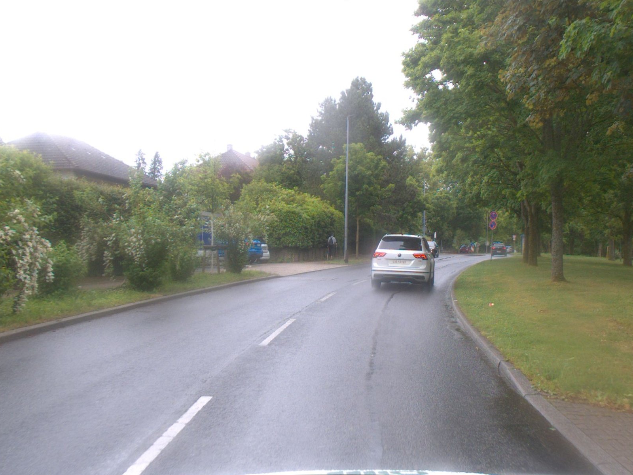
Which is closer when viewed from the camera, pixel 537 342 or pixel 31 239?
pixel 537 342

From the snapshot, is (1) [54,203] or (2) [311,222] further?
(2) [311,222]

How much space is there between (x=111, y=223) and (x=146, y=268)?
2089mm

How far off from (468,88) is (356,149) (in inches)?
1010

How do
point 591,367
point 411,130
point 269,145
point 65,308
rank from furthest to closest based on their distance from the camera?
point 269,145, point 411,130, point 65,308, point 591,367

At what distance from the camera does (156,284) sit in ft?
53.6

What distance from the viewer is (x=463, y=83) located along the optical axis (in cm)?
1622

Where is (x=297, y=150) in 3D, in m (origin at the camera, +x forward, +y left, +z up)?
(54.72, 1.62, 7.11)

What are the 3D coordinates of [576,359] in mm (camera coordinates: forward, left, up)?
(7475, -3087, -1376)

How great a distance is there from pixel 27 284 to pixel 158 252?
503cm

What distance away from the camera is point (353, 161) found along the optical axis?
135ft

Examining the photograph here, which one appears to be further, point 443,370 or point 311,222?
point 311,222

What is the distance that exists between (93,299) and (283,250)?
24.5 m

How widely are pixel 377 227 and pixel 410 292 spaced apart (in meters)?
41.5

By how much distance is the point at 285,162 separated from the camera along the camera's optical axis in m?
54.4

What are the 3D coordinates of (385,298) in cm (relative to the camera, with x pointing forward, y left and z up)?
(1616, -175, -148)

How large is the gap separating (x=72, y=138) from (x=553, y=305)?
144 ft

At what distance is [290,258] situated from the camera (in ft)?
123

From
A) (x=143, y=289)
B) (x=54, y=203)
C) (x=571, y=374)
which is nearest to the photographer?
(x=571, y=374)

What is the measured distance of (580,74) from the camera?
9921 millimetres

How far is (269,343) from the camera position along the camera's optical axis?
9.13 meters

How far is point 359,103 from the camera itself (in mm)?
51026

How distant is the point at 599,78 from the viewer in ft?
30.3
